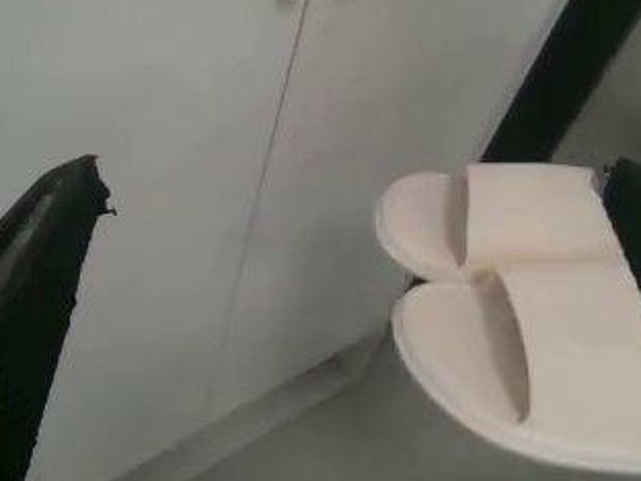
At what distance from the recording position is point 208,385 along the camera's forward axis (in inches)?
18.42

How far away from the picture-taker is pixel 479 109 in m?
0.482

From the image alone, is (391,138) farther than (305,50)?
Yes

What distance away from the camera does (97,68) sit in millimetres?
227

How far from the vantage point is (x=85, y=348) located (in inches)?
13.11

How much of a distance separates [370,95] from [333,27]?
0.066 metres

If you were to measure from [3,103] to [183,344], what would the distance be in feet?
0.718

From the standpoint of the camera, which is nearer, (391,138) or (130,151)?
(130,151)

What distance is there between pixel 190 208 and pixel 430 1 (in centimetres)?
16.6

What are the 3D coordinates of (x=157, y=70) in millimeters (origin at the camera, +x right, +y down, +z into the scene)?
(-61, -64, 246)

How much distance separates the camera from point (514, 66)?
0.481 metres

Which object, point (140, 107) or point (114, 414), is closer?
point (140, 107)

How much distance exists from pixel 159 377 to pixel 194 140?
0.179 meters

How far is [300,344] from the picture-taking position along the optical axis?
0.537 meters

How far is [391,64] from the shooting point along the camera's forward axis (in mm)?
361

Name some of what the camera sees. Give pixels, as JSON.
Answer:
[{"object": "white slippers", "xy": [533, 319]}]

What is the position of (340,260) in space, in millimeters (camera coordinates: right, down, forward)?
(12, 13, 477)

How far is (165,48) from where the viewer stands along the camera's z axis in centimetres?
24.2
